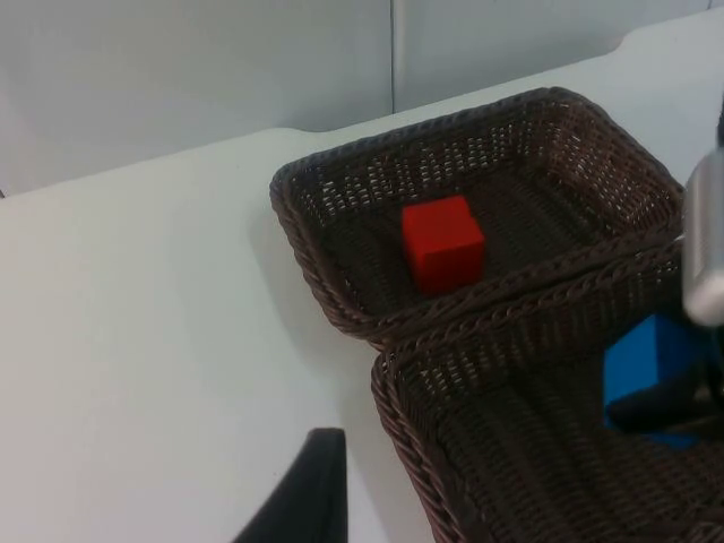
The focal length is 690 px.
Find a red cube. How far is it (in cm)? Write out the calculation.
Position in the image: (444, 240)
Edges: (407, 253), (483, 237)
Span in pixels = √((483 − 407)² + (253 − 237)²) = 78 px
True span ≈ 5.7 cm
Distance = focal length × true span / span in pixels = 690 × 5.7 / 78 = 50.4 cm
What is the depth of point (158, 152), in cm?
68.3
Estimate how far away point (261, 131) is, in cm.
70.5
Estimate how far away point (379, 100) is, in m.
0.736
